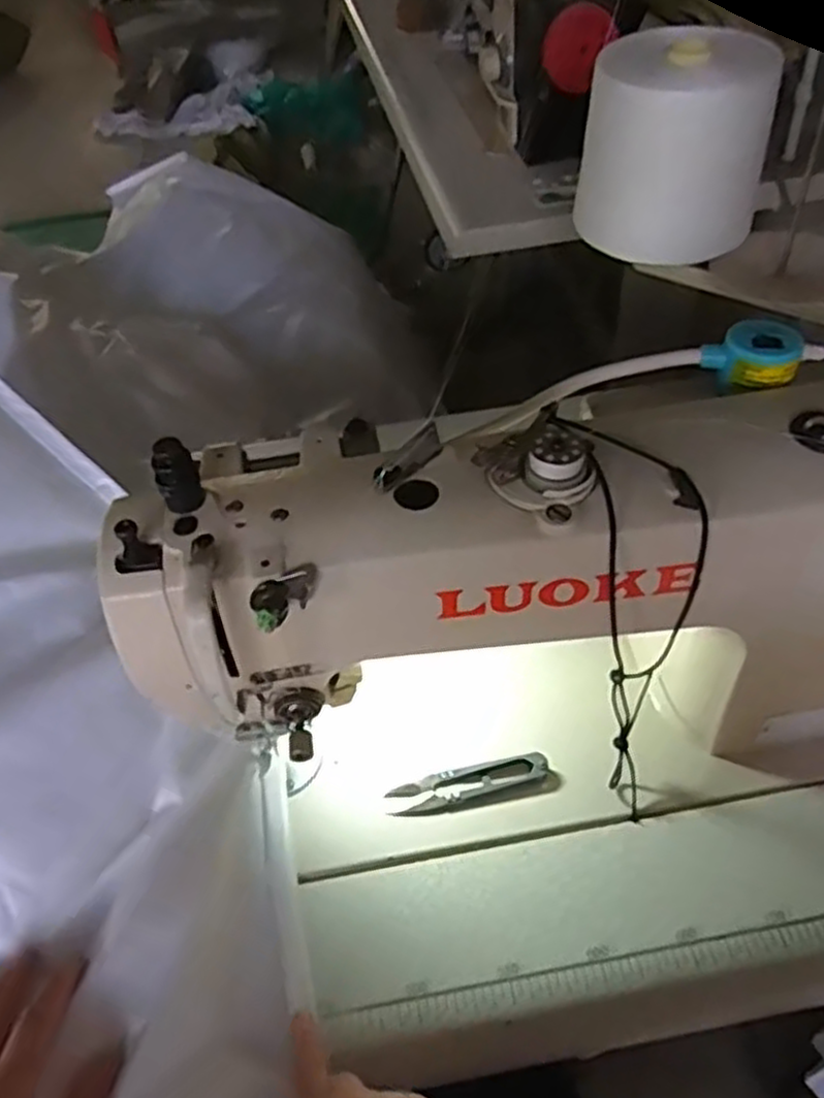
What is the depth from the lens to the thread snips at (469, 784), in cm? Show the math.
Opposite edges: (386, 800), (547, 759)
True span across the line of sight ≈ 10.5 cm
Span in pixels = sqrt((547 - 386)^2 + (800 - 759)^2) = 166 px
Focal length ≈ 790 px
Distance = focal length * true span / span in pixels = 790 * 10.5 / 166 = 50.0 cm
